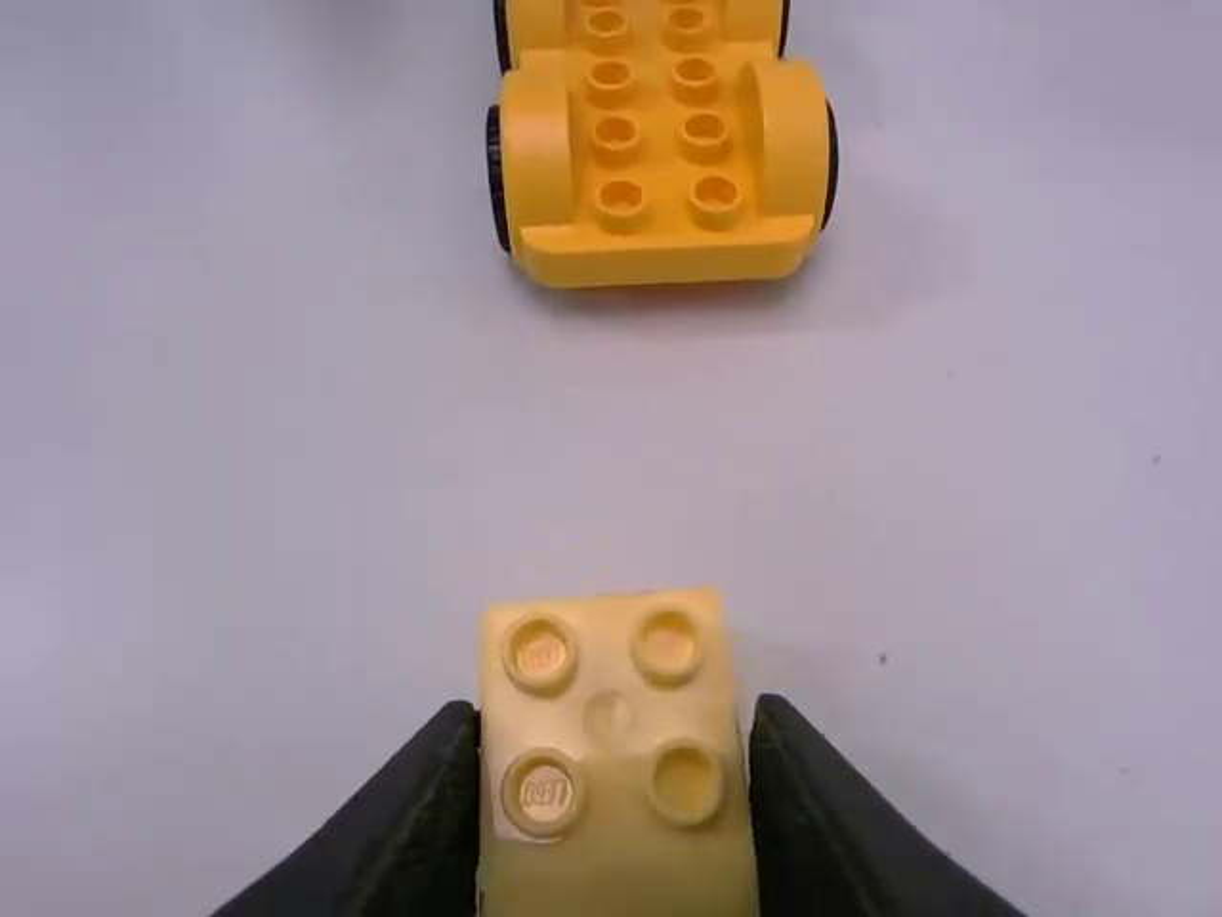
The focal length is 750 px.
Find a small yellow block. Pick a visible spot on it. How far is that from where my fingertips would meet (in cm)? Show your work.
Where the fingertips would meet: at (618, 742), depth ≈ 9.5 cm
Small yellow block: at (608, 736), depth ≈ 8.9 cm
Ahead = object depth - fingertip depth = 8.9 - 9.5 = -0.6 cm
Right of the fingertips ≈ -0.1 cm
Down from the fingertips ≈ -0.3 cm
Total distance = sqrt(ahead^2 + right^2 + down^2) = sqrt((-0.6)^2 + (-0.1)^2 + (-0.3)^2) = 0.7 cm
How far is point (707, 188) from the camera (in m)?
0.128
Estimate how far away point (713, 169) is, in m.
0.133
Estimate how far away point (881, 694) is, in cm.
11.2
